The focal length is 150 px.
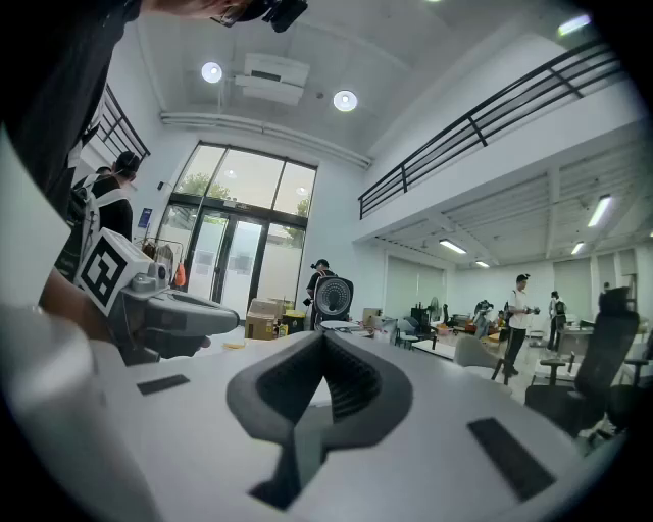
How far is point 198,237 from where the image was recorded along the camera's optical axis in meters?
2.82

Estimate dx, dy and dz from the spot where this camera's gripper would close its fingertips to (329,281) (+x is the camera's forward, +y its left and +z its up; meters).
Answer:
(0.833, -0.019, -0.092)

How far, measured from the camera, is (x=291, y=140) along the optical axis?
3.38 meters

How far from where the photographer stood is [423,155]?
85.39 inches

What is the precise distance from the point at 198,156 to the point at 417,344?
20.219 ft

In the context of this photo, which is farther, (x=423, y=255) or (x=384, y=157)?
(x=423, y=255)

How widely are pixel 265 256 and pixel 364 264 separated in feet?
7.92

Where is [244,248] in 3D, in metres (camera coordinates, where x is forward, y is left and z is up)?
(3.185, 1.838, 0.224)

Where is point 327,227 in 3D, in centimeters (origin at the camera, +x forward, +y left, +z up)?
(368.8, 0.4, 73.9)

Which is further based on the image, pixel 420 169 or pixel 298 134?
pixel 298 134

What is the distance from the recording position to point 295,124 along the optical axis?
10.616 ft

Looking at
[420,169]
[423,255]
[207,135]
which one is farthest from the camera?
[423,255]

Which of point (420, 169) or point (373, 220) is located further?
point (373, 220)

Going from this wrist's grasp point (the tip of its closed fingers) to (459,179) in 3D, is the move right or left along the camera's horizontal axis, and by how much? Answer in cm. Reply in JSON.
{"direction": "right", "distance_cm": 161.1}

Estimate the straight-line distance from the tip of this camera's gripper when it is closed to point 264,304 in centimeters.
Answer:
303.4

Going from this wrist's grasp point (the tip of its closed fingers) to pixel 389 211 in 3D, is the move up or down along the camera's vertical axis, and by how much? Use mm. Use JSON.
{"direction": "up", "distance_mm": 914}

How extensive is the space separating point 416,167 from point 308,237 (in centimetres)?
264.3

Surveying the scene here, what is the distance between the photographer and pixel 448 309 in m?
4.95

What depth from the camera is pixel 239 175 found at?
3.30m

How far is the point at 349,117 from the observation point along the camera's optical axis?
300.3 centimetres

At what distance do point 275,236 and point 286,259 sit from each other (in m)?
0.60

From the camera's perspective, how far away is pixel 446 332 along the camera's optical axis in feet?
13.40

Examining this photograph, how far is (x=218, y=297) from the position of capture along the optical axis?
111.38 inches

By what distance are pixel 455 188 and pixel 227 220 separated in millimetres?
4175

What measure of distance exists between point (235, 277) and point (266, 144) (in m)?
3.42

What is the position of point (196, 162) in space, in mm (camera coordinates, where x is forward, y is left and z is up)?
(2908, 3408, 2500)

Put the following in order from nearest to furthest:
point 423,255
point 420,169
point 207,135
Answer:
point 420,169 < point 207,135 < point 423,255
